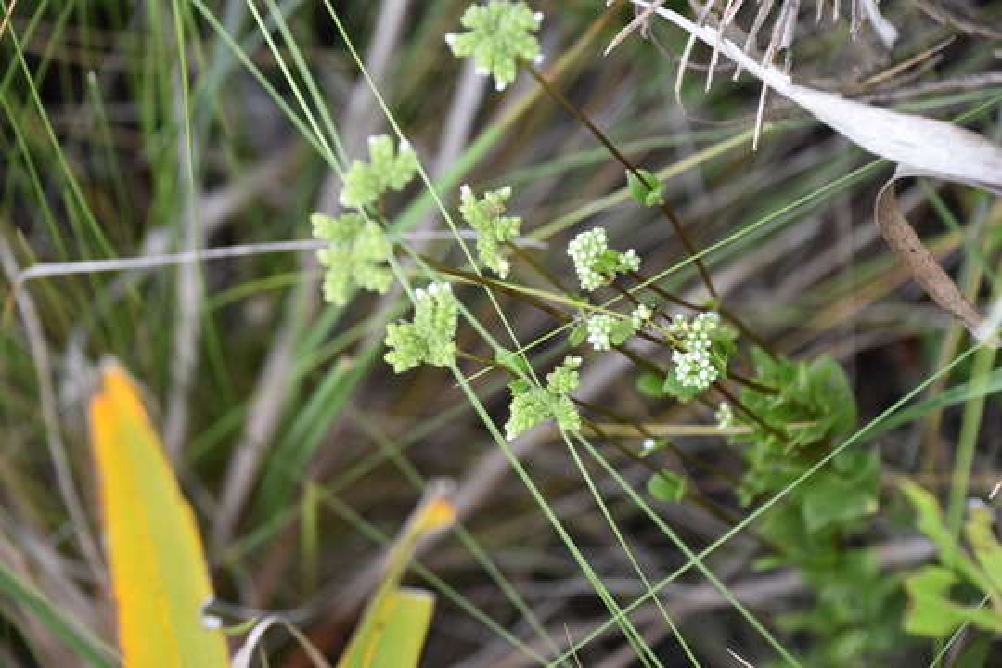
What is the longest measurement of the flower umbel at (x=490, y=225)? 0.020m.
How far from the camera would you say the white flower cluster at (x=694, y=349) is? 0.357m.
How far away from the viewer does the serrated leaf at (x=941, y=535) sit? 0.327m.
